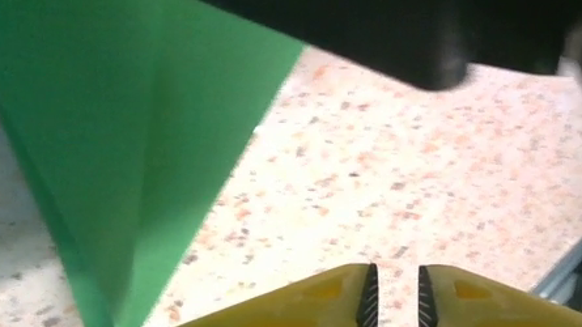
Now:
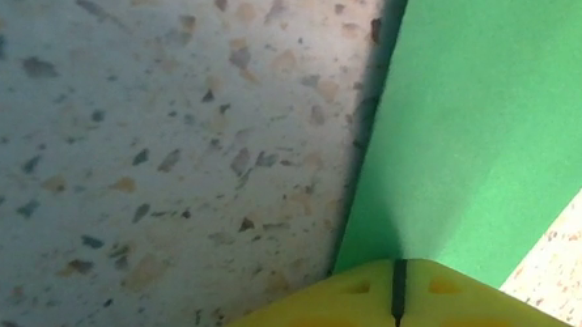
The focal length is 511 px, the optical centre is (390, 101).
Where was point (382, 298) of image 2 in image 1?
on the gripper
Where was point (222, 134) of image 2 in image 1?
out of view
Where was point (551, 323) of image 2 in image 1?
on the gripper
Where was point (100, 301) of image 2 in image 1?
out of view
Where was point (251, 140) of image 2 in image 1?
out of view
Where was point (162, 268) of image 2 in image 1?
out of view
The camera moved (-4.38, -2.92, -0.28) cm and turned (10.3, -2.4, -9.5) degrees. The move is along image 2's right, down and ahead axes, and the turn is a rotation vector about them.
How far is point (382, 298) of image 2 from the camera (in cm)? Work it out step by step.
Same point in image 1: it moves with the camera, so can't triangulate
Depth by eye ≈ 7.4 cm
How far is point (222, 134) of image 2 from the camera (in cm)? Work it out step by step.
Same point in image 1: out of view, so can't triangulate
Depth by eye ≈ 6.4 cm
